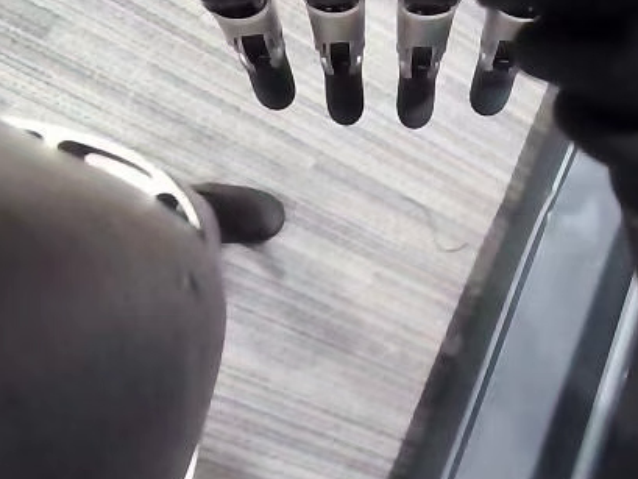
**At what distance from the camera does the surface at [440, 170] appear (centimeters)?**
The surface at [440, 170] sits about 63.3 cm away.

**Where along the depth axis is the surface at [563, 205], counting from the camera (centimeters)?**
50.0 cm.

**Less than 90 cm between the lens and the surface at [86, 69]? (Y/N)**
Y

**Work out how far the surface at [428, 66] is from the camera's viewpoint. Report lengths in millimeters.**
It's about 154 mm away.

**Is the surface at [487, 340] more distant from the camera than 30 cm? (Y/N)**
Y

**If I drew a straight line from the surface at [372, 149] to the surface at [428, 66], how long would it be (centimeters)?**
Estimated: 47.0 cm.

